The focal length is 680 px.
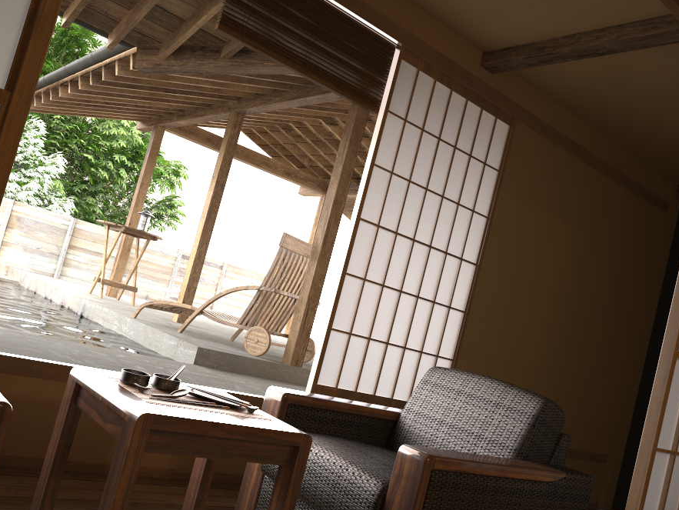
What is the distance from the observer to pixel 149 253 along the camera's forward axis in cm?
912

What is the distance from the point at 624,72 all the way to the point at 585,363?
2.06m

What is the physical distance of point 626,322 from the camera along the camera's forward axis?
5.06 meters

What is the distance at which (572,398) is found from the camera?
4.72 metres

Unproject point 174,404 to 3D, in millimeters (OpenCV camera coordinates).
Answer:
(-446, 402, 1823)

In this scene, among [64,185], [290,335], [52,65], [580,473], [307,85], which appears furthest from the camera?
[64,185]

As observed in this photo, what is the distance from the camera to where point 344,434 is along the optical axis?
2718mm

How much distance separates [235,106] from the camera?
6.09m

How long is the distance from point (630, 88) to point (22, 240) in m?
6.96

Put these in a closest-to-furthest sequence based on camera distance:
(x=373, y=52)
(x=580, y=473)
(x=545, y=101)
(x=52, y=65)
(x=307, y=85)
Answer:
(x=580, y=473) → (x=373, y=52) → (x=545, y=101) → (x=307, y=85) → (x=52, y=65)

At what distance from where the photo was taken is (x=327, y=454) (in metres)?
2.24

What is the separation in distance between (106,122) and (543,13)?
13.2 m

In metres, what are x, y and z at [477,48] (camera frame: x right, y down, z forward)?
(0.76, -1.15, 3.83)

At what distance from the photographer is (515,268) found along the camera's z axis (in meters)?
4.23

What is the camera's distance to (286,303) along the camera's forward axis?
16.3ft

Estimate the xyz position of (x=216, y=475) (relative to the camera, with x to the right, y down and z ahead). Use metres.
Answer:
(-0.55, 0.99, 3.04)

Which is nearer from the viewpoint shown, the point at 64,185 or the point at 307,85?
the point at 307,85

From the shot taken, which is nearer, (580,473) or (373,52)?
(580,473)

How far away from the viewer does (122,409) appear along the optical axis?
168 centimetres

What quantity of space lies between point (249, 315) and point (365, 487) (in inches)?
108

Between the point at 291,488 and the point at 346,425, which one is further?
the point at 346,425

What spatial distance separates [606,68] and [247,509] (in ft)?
9.42

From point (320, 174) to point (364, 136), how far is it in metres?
1.56
